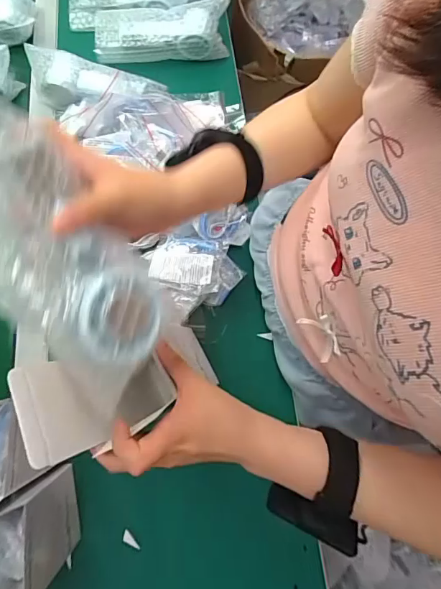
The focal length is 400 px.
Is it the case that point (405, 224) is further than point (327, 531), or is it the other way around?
point (327, 531)

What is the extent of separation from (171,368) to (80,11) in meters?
0.595

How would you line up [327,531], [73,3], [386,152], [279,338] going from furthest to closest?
[73,3] → [279,338] → [327,531] → [386,152]

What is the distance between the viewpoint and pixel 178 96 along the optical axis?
572 millimetres

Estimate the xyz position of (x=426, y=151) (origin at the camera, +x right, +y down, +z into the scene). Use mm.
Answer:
(103, -75, 209)

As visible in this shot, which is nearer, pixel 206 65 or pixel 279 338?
pixel 279 338

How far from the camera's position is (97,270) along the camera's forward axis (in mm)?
257

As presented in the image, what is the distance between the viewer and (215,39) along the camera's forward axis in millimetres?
554

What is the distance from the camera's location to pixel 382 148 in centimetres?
22.6

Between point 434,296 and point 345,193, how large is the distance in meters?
0.076

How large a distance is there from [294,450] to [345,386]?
0.070 metres

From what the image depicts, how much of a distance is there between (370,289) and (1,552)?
355 mm

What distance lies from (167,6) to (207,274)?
42.6 centimetres

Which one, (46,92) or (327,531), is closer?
(327,531)

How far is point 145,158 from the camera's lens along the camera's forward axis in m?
0.494

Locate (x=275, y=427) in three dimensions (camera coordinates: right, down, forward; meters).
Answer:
(0.040, 0.099, 0.387)

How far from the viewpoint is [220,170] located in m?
0.322

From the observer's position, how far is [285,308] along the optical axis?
435 millimetres

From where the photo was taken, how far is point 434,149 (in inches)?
8.07

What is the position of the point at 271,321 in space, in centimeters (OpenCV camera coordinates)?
(5.2, 2.0, 49.4)

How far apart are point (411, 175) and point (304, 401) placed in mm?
322

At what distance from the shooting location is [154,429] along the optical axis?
0.337m

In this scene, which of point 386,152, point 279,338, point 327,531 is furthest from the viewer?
point 279,338
